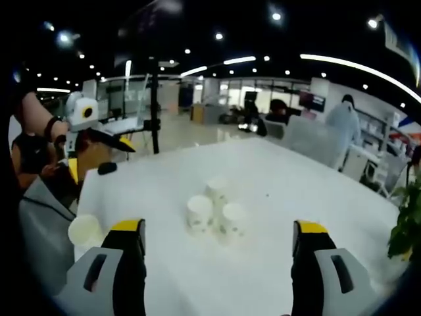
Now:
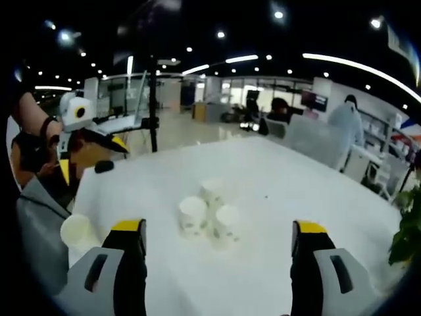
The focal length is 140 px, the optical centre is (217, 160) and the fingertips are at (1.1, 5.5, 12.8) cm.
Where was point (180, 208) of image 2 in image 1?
[188, 206]
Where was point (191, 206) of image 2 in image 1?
[198, 204]
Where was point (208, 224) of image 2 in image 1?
[214, 221]
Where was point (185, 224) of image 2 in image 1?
[192, 222]
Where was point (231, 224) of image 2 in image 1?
[236, 221]
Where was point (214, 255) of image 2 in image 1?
[219, 253]
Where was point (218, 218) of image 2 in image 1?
[224, 215]
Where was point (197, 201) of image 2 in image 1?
[203, 199]
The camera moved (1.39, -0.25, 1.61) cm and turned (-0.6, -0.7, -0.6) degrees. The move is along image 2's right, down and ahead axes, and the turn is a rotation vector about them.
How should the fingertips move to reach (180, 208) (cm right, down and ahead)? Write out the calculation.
Same point in image 1: (188, 206)
Lens distortion: small
Without the rotation = (188, 206) rotated by (0.6, 0.7, 0.6) degrees = (189, 204)
Shift in x = 189 - 180 = 9 px, too small to triangulate
Depth by eye ≈ 24.1 cm
Right of the camera ≈ -6.8 cm
Down from the camera ≈ 8.8 cm
From the fingertips = (right, down, depth) - fingertips = (-6.8, 8.8, 24.1) - (1.1, 5.5, 12.8) = (-7.9, 3.3, 11.3) cm
If I closed now, would that point be between the fingertips? no
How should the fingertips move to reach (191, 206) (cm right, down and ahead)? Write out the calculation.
Same point in image 1: (198, 204)
Lens distortion: small
Without the rotation = (198, 204) rotated by (0.6, 0.7, 0.6) degrees = (199, 202)
Shift in x = 199 - 191 = 8 px, too small to triangulate
Depth by eye ≈ 24.9 cm
Right of the camera ≈ -4.8 cm
Down from the camera ≈ 8.6 cm
From the fingertips = (right, down, depth) - fingertips = (-4.8, 8.6, 24.9) - (1.1, 5.5, 12.8) = (-5.9, 3.1, 12.1) cm
If I closed now, would that point be between the fingertips? no
